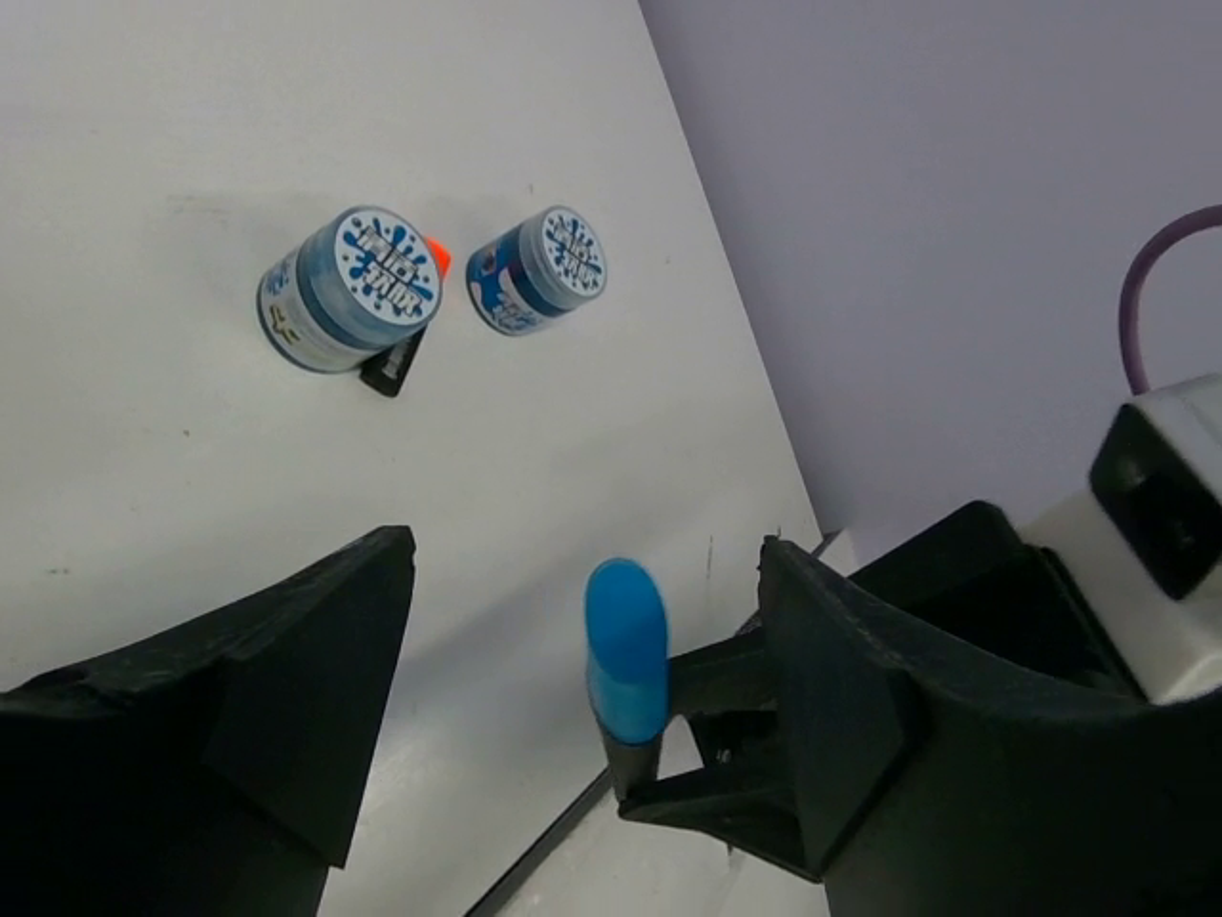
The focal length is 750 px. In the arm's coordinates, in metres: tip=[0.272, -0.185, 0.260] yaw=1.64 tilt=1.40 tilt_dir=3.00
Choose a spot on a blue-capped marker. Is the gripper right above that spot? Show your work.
Blue-capped marker: pixel (625, 612)
Going straight down, the gripper lands at: (123, 666)
Offset right in the image ≈ 0.007 m
Offset up in the image ≈ -0.013 m (measured in the arm's xy plane; from this camera angle, the point appears above the landing spot)
Image right, in the arm's axes = (cos(yaw), sin(yaw)) = (cos(1.64), sin(1.64)) = (-0.069, 0.998)
Image up, in the arm's axes = (-sin(yaw), cos(yaw)) = (-0.998, -0.069)
Move = offset right × image right + offset up × image up = 0.007 × (-0.069, 0.998) + (-0.013) × (-0.998, -0.069) = (0.012, 0.008) m
New position = tip + move = (0.272, -0.185) + (0.012, 0.008) = (0.284, -0.177) m
Distance to move = √(0.012² + 0.008²) = 0.014 m
Lined up (within 0.02 m)? 0.014 < 0.02, so yes
